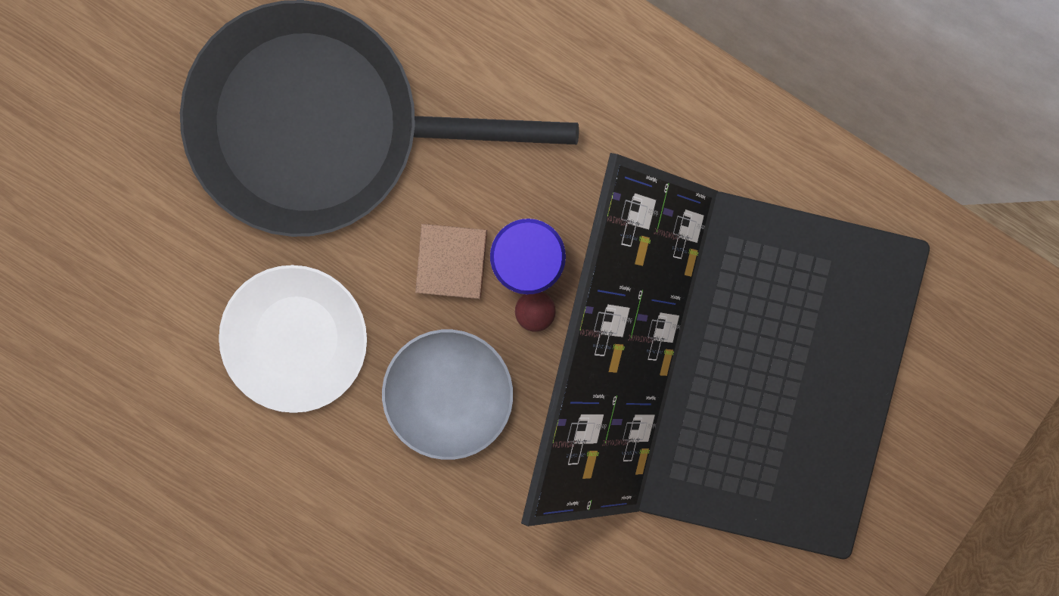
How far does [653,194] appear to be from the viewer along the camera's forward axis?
1173 millimetres

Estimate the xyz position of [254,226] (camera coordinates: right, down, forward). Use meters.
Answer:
(-0.282, -0.073, 1.253)

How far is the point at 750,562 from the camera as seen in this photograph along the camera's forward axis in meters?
1.318

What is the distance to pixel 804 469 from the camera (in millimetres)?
1300

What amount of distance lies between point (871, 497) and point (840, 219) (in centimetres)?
30.0

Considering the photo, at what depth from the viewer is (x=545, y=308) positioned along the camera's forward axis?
1263mm

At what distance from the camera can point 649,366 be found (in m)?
1.247

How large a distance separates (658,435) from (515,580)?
8.70 inches

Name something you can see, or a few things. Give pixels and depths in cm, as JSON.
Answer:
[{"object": "laptop", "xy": [725, 364], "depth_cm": 129.3}, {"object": "ball", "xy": [535, 311], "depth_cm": 125.9}]

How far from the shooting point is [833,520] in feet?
4.274

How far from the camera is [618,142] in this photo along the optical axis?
129.2cm

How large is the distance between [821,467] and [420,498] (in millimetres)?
428

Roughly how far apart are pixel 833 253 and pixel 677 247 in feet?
0.580

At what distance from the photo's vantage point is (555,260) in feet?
3.901

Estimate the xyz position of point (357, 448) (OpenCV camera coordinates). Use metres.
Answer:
(-0.185, 0.162, 1.312)
